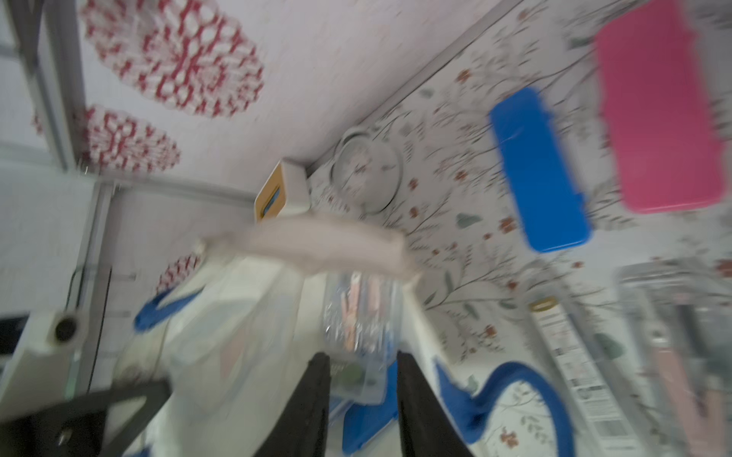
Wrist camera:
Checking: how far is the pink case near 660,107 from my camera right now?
0.203 m.

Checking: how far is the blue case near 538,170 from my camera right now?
0.257 m.

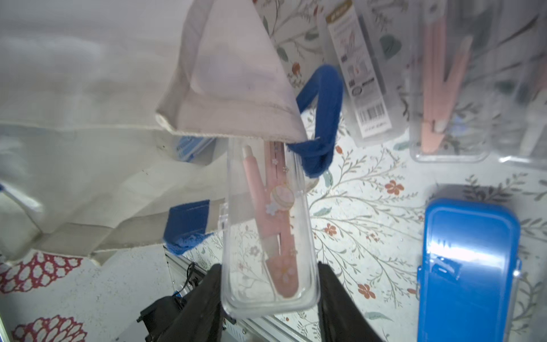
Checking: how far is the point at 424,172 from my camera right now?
0.167 m.

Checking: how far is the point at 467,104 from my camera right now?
0.141 m.

